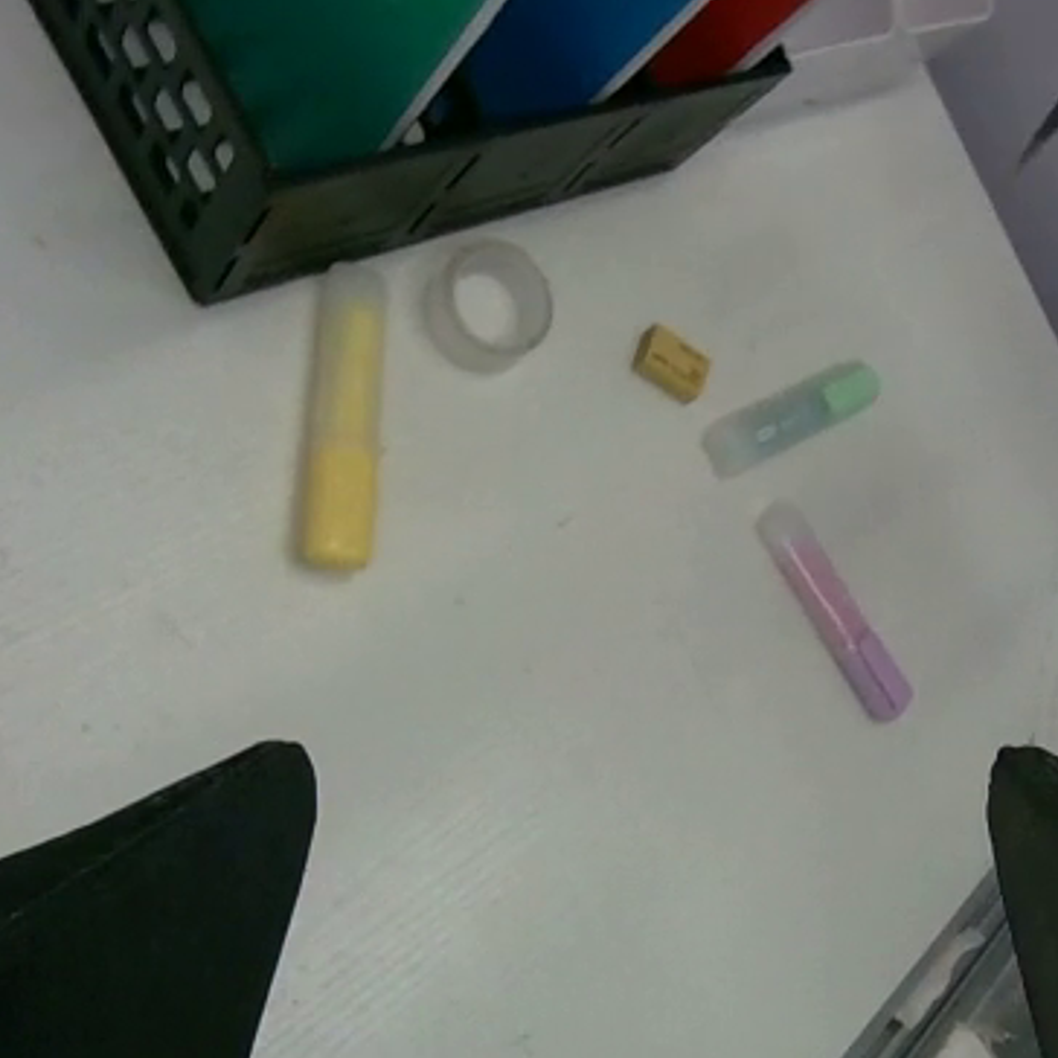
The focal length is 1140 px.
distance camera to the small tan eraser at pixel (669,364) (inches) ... 20
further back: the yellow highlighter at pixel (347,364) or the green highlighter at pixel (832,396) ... green highlighter
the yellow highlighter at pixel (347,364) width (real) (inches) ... 1
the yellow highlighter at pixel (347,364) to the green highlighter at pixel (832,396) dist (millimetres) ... 248
